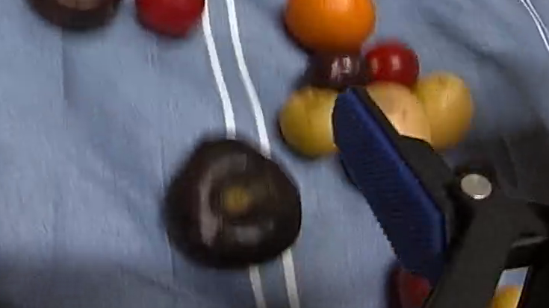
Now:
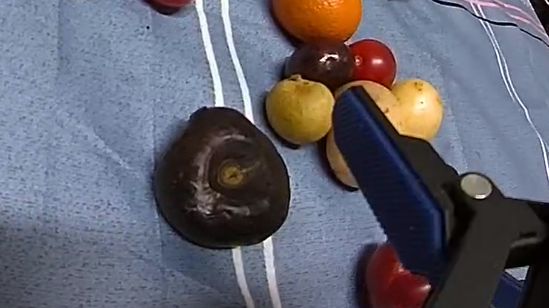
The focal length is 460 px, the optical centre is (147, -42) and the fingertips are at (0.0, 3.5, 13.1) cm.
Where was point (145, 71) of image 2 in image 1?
[151, 101]
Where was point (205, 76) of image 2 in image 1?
[214, 99]
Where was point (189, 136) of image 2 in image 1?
[192, 165]
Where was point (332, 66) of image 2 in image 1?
[344, 74]
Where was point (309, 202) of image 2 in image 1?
[333, 213]
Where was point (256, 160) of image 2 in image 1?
[262, 181]
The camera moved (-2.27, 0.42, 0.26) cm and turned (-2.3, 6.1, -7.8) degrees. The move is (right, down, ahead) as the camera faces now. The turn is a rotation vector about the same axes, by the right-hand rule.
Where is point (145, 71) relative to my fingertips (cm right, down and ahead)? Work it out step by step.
Match in image 1: (151, 101)
Lens distortion: small
Without the rotation = (151, 101) rotated by (2.3, -6.1, 7.8) degrees = (84, 78)
Parallax in x = 84 - 145 = -61 px
Pixels from centre = 84 - 147 = -63 px
Depth = (focal length · move right - pixels from centre · move ahead) / parallax = (460 · (-2.27) - (-63) · 0.26) / (-61) = (-1044.2 - (-16.38)) / (-61) = -1027.82 / (-61) = 16.8 cm
Right of the camera = (x - centre x) · depth / focal length = (145 - 147) · 16.8 / 460 = -0.1 cm
Down from the camera = (y - centre y) · depth / focal length = (71 - (-42)) · 16.8 / 460 = 4.1 cm
From the fingertips = (right, down, depth) - fingertips = (-0.1, 4.1, 16.8) - (0.0, 3.5, 13.1) = (-0.1, 0.6, 3.7) cm
Is that point where the fingertips would close? no
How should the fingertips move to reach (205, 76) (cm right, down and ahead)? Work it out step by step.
Match in image 1: (214, 99)
Lens distortion: small
Without the rotation = (214, 99) rotated by (2.3, -6.1, 7.8) degrees = (146, 82)
Parallax in x = 146 - 205 = -59 px
Pixels from centre = 146 - 147 = -1 px
Depth = (focal length · move right - pixels from centre · move ahead) / parallax = (460 · (-2.27) - (-1) · 0.26) / (-59) = (-1044.2 - (-0.26)) / (-59) = -1043.94 / (-59) = 17.7 cm
Right of the camera ≈ 2.3 cm
Down from the camera ≈ 4.7 cm
From the fingertips = (right, down, depth) - fingertips = (2.3, 4.7, 17.7) - (0.0, 3.5, 13.1) = (2.3, 1.2, 4.6) cm
Is that point where the fingertips would close? no
